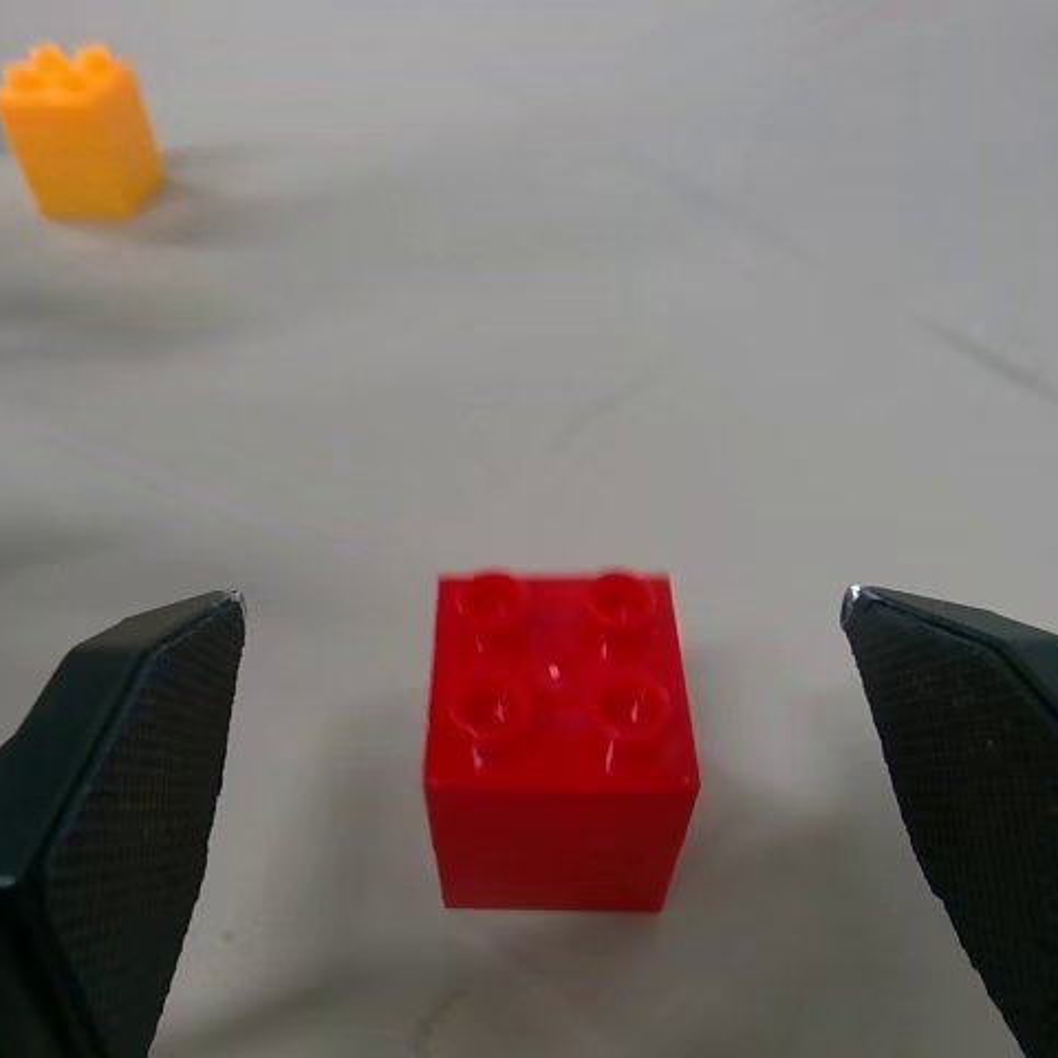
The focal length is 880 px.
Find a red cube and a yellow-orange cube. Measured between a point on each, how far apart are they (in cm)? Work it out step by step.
Red cube: at (560, 735), depth ≈ 9.9 cm
Yellow-orange cube: at (84, 133), depth ≈ 24.5 cm
Gap across the image ≈ 17.9 cm
Depth gap = 24.5 − 9.9 = 14.6 cm
Total distance = √(gap across the image² + depth gap²) = √(17.9² + 14.6²) = 23.1 cm
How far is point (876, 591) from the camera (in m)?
0.096
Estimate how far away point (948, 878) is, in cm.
8.0
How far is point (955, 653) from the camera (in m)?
0.080
